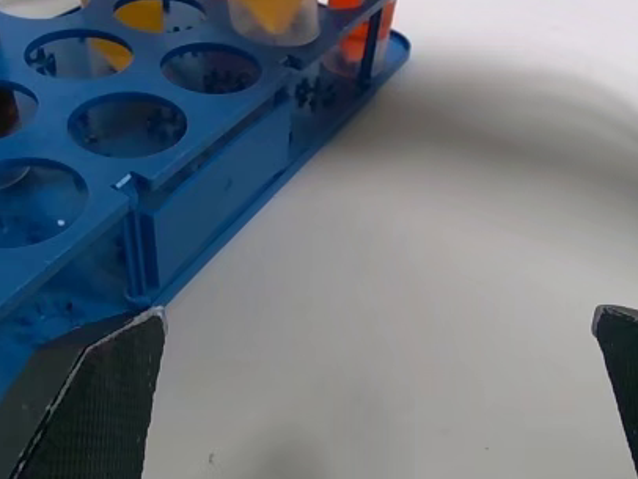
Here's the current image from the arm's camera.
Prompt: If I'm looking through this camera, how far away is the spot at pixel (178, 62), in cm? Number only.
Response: 19.3

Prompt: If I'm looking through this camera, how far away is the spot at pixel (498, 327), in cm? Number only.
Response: 17.8

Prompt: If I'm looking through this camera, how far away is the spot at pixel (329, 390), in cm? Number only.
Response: 15.7

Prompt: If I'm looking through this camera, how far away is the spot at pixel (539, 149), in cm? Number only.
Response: 24.8

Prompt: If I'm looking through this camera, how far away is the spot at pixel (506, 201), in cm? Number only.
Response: 22.1

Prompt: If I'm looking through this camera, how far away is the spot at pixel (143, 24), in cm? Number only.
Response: 21.3

